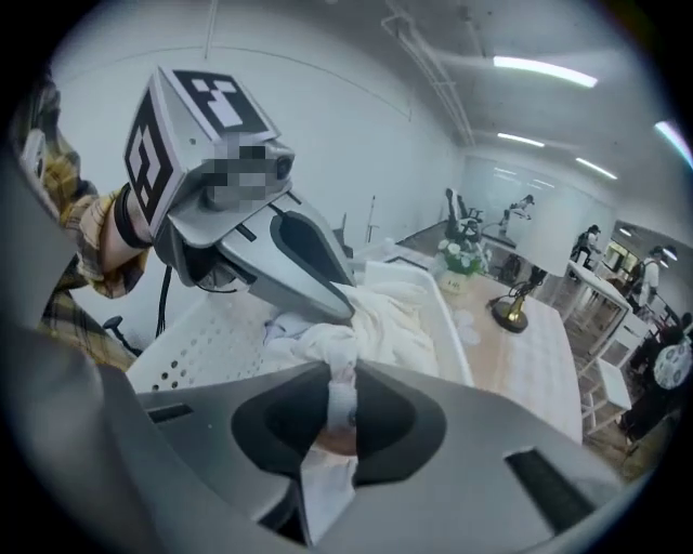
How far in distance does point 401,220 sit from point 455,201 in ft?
3.209

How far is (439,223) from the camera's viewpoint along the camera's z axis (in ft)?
12.984

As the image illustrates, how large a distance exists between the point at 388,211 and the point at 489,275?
1810 millimetres

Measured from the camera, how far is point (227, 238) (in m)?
0.073

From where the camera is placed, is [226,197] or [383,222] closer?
[226,197]

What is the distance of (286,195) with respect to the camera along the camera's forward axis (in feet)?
0.397

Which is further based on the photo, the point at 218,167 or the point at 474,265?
the point at 474,265

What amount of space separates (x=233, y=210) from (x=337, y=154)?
64.28 inches

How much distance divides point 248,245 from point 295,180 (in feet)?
4.432

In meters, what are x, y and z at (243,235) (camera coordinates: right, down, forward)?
(-0.058, -0.022, 0.081)

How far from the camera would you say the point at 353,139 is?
1.338 meters

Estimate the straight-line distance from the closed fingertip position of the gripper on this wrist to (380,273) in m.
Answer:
0.137

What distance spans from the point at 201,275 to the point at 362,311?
11.3 centimetres

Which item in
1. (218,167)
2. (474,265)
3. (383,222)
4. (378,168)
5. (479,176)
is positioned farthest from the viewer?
(479,176)

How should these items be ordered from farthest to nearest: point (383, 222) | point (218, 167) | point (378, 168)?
point (383, 222), point (378, 168), point (218, 167)

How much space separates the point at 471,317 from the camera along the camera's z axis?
1.336ft

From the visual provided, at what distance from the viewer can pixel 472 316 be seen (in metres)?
0.409

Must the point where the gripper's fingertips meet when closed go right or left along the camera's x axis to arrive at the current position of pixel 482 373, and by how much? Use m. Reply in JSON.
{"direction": "right", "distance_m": 0.302}

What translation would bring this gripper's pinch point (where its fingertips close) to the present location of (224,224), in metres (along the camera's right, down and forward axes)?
(-0.057, -0.079, -0.034)

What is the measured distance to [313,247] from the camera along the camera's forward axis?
14.2 centimetres

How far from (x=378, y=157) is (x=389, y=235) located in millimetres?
1145

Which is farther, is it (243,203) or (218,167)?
(243,203)

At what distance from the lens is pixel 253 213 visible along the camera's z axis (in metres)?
0.089

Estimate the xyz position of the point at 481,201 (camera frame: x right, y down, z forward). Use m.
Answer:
(3.650, -1.976, 3.477)

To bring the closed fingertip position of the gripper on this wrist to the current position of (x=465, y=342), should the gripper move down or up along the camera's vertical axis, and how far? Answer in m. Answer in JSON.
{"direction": "down", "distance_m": 0.116}

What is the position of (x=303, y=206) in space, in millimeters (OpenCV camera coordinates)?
(-37, -59, 133)

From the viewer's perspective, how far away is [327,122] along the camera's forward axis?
1.097 m
